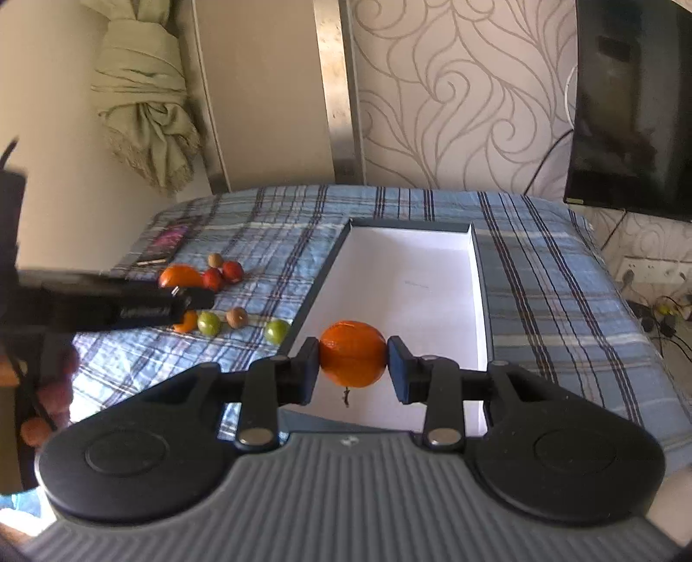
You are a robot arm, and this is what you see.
Estimate the distance from the camera to pixel (523, 281). Use centimeters. Round it.
Roughly 36 centimetres from the viewpoint.

Estimate the distance from the camera to pixel (538, 143). Use centimeters. Round it.
Roughly 58 centimetres from the viewpoint.

Estimate the distance from the camera to pixel (584, 342). Use centimeters. Round it.
Roughly 27 centimetres from the viewpoint.

Estimate the distance from the camera to pixel (243, 499). Use centimeters. Round it.
Roughly 4 centimetres from the viewpoint.

Estimate the distance from the camera to pixel (368, 68). Use centimeters. Round it.
Roughly 57 centimetres from the viewpoint.

Estimate the distance from the camera to pixel (418, 256). Use centimeters. Round it.
Roughly 42 centimetres from the viewpoint.

